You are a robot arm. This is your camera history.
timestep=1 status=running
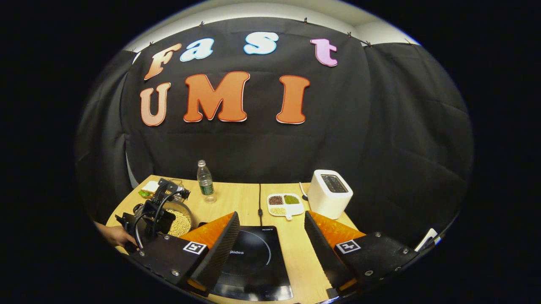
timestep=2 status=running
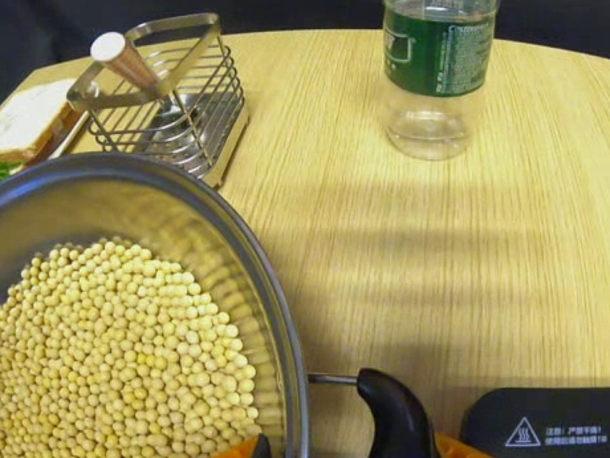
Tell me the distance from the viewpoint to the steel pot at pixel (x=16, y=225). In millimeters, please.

214 millimeters.

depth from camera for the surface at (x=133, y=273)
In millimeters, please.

227 millimeters.

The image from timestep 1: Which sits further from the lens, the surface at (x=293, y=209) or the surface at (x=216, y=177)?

The surface at (x=216, y=177).

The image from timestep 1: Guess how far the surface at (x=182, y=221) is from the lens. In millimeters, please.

372 millimeters.

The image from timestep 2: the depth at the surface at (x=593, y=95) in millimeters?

306 millimeters.

